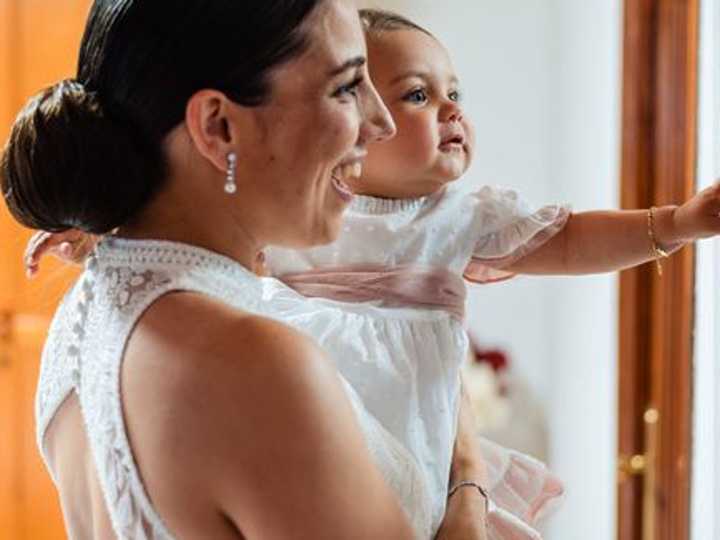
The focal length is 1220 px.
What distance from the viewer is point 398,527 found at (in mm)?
836

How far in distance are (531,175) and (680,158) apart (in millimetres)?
1467

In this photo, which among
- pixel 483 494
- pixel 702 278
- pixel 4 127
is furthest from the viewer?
pixel 4 127

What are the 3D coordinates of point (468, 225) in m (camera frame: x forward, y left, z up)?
(1.32, -0.12, 0.05)

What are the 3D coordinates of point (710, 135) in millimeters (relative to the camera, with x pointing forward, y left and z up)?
(1514, -439, 168)

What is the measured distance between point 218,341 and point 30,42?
2.38 m

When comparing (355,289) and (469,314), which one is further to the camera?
(469,314)

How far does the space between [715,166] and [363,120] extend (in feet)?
2.10

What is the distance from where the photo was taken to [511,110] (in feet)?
11.2

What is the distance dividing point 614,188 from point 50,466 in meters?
1.42

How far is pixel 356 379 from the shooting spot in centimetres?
121

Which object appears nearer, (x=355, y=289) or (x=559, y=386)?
(x=355, y=289)

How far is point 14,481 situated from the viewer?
3.05 metres

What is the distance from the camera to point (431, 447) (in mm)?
1193

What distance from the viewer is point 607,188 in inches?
91.4

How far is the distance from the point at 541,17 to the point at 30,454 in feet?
5.90

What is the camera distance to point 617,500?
2.18 metres

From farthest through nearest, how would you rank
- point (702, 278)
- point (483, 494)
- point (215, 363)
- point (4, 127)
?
1. point (4, 127)
2. point (702, 278)
3. point (483, 494)
4. point (215, 363)

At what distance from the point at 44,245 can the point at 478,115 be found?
232cm

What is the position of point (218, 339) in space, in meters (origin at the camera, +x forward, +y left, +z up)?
(0.83, 0.10, -0.05)

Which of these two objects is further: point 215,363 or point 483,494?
point 483,494

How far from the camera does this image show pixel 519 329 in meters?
3.41

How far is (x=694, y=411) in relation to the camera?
1.69 metres
